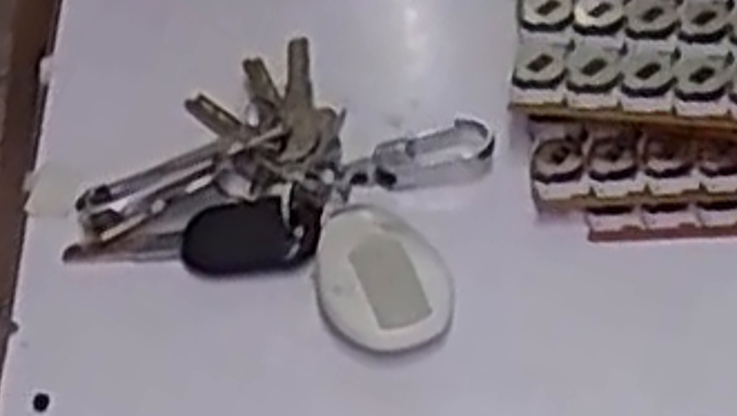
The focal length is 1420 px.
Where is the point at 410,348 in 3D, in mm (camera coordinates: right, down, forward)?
(12, 41, 422)

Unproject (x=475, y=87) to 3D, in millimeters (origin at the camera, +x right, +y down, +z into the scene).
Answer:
(37, -42, 495)

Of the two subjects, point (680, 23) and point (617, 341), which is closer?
point (617, 341)

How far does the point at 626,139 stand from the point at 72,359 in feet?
0.61

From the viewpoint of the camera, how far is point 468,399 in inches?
16.32

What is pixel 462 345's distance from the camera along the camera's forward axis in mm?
431

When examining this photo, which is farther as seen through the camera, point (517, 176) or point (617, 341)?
point (517, 176)

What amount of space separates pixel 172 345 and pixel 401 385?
0.232ft

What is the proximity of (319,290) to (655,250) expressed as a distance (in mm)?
108

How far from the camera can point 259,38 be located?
1.800ft

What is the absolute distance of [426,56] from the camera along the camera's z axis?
0.52 m

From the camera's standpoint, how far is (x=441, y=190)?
0.48m

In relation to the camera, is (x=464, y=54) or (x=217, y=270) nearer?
(x=217, y=270)

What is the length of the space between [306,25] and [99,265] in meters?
0.13

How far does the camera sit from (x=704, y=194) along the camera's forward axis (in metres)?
0.45

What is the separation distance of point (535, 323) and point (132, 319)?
0.12m

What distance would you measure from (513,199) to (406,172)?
3.6cm

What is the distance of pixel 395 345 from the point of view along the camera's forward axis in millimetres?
421

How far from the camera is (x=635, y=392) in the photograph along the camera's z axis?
40.8 cm

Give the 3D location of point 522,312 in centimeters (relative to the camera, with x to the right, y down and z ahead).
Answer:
(4.8, 3.3, 44.2)

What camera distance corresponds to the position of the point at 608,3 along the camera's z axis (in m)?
0.50
